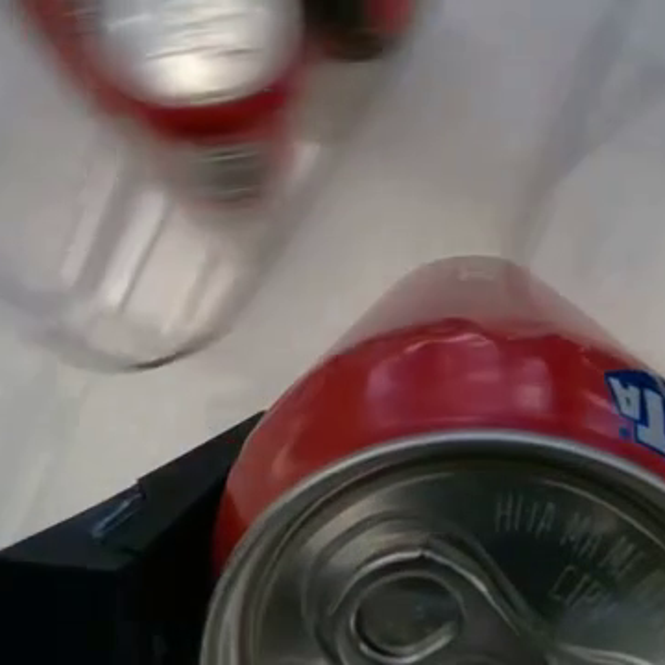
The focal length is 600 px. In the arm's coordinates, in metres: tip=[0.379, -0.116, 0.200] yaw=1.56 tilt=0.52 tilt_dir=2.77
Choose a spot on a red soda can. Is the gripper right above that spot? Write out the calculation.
Red soda can: at (503, 460)
Going straight down, the gripper lands at: (443, 443)
Offset right in the picture ≈ -0.007 m (measured parallel to the ground, though from here the point appears right of the landing spot)
Offset up in the picture ≈ 0.000 m
Picture right, in the arm's axes = (cos(yaw), sin(yaw)) = (cos(1.56), sin(1.56)) = (0.011, 1.000)
Picture up, in the arm's axes = (-sin(yaw), cos(yaw)) = (-1.000, 0.011)
Move = offset right · picture right + offset up · picture up = -0.007 · (0.011, 1.000) + 0.000 · (-1.000, 0.011) = (0.000, -0.007) m
Goal = tip + move = (0.379, -0.116) + (0.000, -0.007) = (0.379, -0.123) m
Length of the move = √(0.000² + (-0.007)²) = 0.007 m
Lined up (within 0.02 m)? 0.007 < 0.02, so yes
